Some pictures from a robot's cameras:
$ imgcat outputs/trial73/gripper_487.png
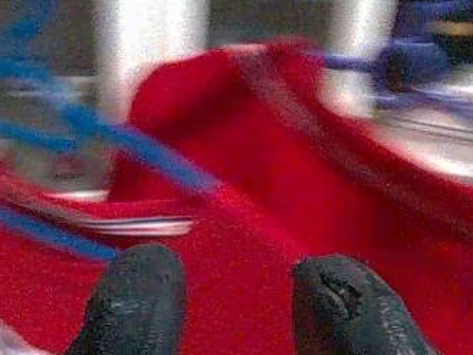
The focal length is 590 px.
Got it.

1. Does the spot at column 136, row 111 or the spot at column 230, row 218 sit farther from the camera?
spot at column 136, row 111
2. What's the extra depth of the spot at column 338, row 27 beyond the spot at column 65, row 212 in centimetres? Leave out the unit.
66.2
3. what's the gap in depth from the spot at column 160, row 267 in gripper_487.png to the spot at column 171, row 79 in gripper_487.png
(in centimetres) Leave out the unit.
32.0
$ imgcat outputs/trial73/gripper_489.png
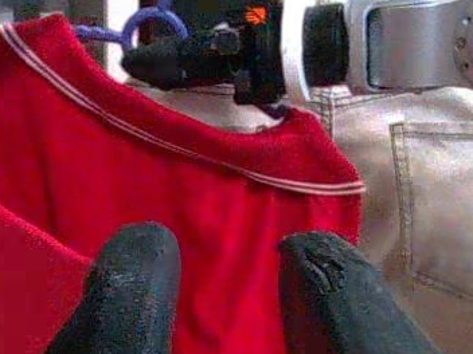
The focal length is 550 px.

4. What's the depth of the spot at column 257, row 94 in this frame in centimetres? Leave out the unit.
32.8
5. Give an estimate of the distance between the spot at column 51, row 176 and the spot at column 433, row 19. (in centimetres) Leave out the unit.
24.7
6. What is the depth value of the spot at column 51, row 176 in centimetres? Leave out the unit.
36.2
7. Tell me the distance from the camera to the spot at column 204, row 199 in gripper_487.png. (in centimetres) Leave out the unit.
23.7
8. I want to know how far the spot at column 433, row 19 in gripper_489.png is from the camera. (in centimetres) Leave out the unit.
29.0
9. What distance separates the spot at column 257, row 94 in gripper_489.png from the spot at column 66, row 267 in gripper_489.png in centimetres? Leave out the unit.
16.0
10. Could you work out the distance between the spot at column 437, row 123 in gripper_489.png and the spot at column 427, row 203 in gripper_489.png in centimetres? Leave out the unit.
6.1
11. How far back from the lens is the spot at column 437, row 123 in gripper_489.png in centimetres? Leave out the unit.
43.9
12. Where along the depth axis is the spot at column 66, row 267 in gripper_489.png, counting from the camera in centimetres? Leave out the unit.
22.0
